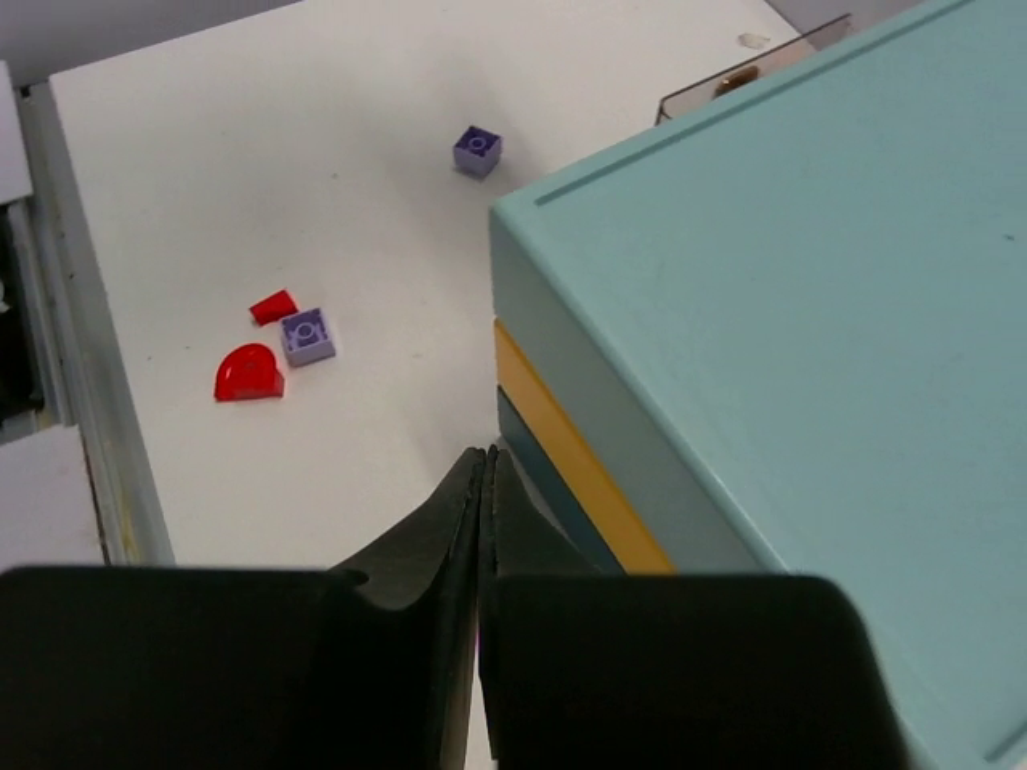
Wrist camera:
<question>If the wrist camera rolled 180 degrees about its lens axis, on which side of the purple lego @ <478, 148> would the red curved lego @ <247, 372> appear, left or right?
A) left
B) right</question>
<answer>B)</answer>
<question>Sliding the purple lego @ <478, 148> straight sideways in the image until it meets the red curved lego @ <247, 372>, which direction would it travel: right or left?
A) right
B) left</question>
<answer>B)</answer>
